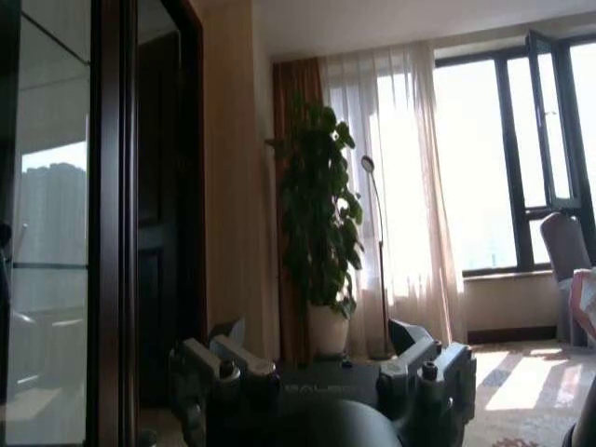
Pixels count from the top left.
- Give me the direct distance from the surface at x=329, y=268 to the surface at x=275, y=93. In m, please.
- around 1.67 m
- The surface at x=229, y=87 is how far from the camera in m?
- around 2.34 m
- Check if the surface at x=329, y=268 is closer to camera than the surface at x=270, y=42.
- yes
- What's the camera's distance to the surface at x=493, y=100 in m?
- around 3.31 m
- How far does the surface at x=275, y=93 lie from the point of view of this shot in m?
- around 3.20 m
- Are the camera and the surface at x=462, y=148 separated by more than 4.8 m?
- no
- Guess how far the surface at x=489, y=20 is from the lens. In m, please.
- around 2.95 m
